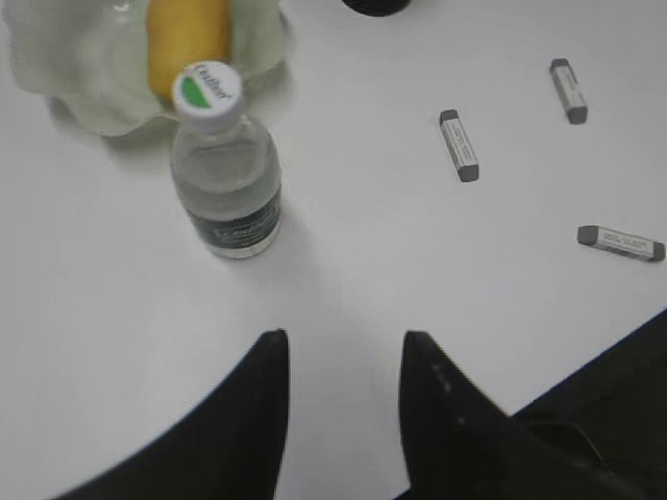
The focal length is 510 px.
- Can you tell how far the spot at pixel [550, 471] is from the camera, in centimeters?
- ~6.7cm.
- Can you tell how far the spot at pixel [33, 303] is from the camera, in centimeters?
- ~35.2cm.
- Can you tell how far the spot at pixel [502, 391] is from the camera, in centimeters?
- ~35.4cm.
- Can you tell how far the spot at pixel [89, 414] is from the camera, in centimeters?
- ~32.9cm.
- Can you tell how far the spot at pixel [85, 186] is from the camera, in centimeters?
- ~38.7cm.
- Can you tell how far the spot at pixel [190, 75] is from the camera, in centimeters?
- ~23.2cm.
